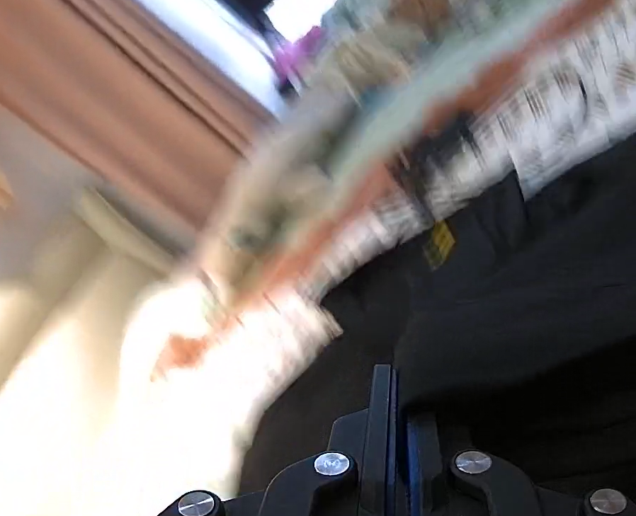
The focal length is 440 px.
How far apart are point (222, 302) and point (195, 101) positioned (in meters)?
0.70

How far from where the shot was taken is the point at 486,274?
312 mm

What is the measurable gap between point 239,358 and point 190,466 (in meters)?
0.20

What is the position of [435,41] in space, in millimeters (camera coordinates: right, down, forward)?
(340, -675, 1197)

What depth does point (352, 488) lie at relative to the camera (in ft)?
0.24

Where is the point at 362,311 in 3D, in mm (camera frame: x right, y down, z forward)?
(42, 50, 411)

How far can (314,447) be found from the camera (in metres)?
0.36

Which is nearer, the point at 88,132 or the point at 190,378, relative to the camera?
the point at 190,378

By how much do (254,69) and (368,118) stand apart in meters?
0.72

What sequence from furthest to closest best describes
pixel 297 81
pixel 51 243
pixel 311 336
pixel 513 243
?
pixel 297 81, pixel 51 243, pixel 311 336, pixel 513 243

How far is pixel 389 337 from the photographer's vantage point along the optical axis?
0.36 meters

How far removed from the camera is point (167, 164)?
59.19 inches

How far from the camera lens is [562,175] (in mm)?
302

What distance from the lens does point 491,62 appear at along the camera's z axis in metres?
0.66

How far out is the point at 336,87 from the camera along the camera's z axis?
4.386ft

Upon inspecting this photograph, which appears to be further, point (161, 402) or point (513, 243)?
point (161, 402)

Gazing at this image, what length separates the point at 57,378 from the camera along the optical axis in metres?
1.10

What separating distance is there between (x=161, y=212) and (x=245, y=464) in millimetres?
1330

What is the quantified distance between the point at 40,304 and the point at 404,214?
1.26m

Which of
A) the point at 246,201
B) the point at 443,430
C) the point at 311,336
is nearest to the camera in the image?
the point at 443,430

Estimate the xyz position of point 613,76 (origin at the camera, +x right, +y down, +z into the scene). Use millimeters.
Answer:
(285, -185, 332)

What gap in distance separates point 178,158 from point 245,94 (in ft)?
1.12

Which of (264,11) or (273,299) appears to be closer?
(273,299)
